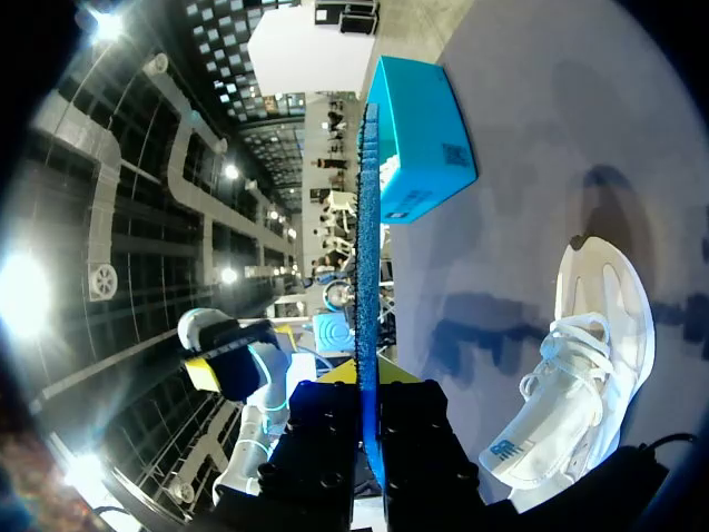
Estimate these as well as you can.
- The spot at (242, 227) is less than 10 m from camera, true?
- yes
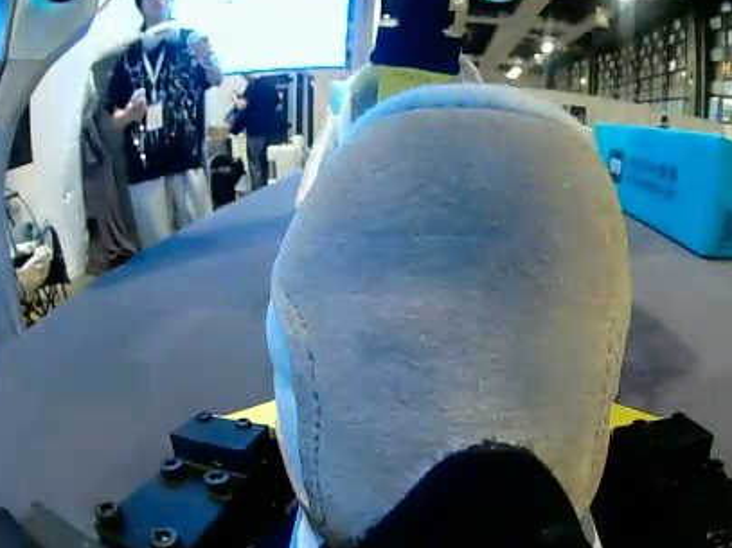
- The spot at (337, 340) is less than 0.1 m from camera, true?
- yes
